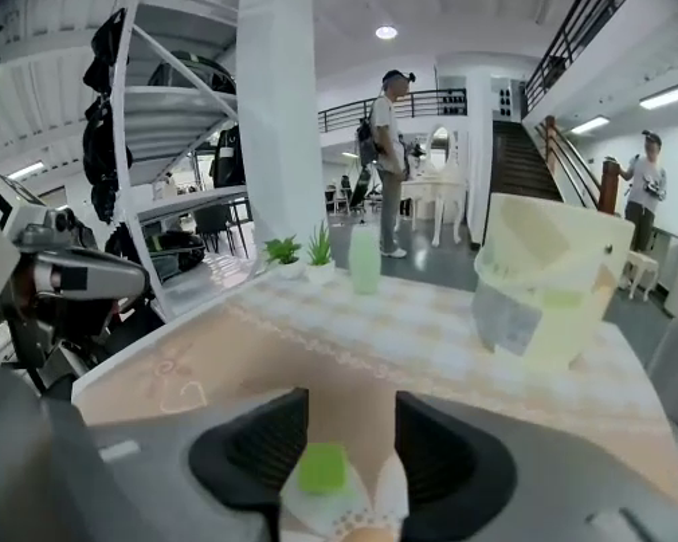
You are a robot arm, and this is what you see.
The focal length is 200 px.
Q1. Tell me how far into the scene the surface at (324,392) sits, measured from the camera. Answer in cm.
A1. ~18.8 centimetres

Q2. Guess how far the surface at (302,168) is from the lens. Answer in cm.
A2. ~75.4 centimetres

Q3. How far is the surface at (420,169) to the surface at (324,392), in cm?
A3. ~304.1 centimetres

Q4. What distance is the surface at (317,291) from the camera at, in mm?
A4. ~405 millimetres

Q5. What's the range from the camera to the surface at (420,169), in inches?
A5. ~100.5 inches

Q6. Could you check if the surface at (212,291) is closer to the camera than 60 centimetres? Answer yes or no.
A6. no

